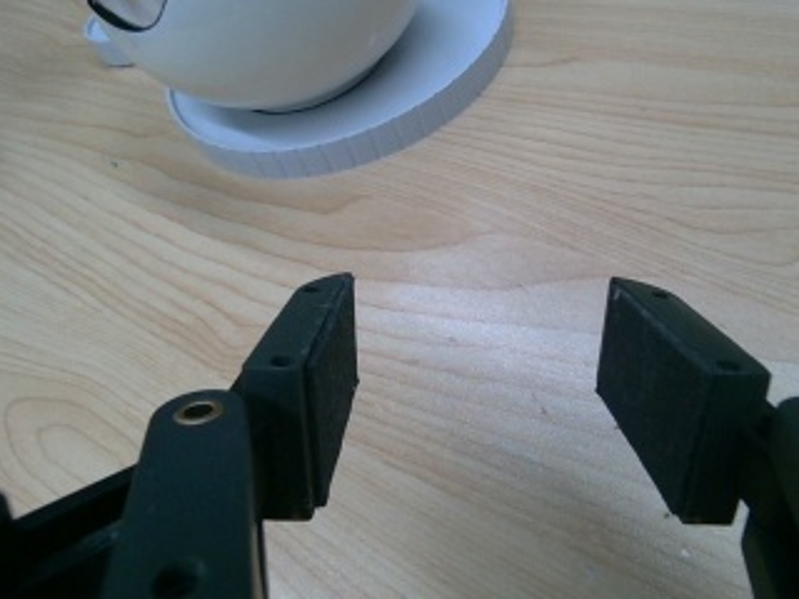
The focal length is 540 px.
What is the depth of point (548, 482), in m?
0.14
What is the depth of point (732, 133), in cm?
18.8
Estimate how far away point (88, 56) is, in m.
0.33
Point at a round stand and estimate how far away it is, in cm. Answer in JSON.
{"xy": [443, 63], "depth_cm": 22.2}
